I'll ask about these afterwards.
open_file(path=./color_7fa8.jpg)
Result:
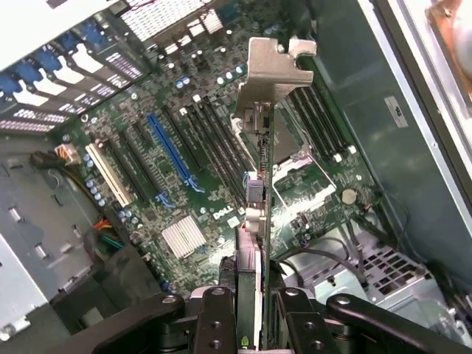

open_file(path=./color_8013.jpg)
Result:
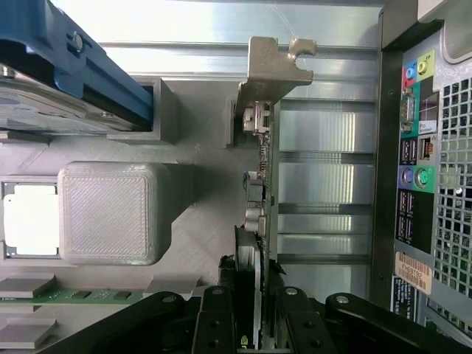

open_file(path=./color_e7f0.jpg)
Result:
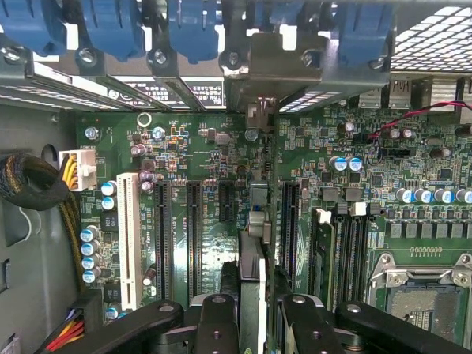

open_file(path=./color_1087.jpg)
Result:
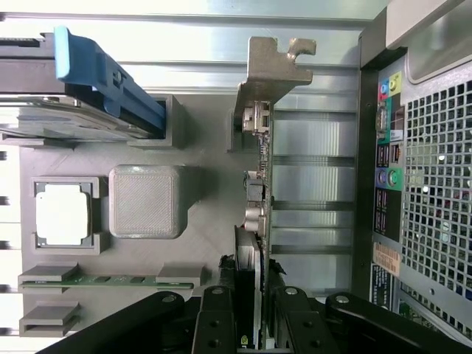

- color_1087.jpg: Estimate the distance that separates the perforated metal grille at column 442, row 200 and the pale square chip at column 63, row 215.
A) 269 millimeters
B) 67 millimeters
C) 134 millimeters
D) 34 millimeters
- A
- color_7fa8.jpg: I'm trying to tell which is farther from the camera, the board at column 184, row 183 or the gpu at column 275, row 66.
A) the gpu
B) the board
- B
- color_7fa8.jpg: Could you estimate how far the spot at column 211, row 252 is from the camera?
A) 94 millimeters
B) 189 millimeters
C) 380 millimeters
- C
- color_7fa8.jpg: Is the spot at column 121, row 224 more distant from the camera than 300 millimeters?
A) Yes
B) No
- A
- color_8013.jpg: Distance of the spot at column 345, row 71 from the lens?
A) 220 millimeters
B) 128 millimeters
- A
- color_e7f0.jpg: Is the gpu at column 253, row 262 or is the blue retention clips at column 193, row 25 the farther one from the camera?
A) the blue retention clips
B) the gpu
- B
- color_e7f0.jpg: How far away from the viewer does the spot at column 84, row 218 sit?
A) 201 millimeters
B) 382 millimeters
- A
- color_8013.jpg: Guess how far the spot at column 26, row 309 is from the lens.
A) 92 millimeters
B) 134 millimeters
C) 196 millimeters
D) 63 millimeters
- C
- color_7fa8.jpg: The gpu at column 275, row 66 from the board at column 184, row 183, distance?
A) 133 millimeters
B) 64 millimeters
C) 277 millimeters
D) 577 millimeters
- C
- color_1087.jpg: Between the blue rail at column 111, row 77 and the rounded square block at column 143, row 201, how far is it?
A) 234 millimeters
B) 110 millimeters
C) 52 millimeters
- C
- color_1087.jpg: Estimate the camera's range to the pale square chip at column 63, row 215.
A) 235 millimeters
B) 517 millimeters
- A
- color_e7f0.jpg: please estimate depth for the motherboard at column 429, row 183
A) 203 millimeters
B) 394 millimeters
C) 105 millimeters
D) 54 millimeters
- A
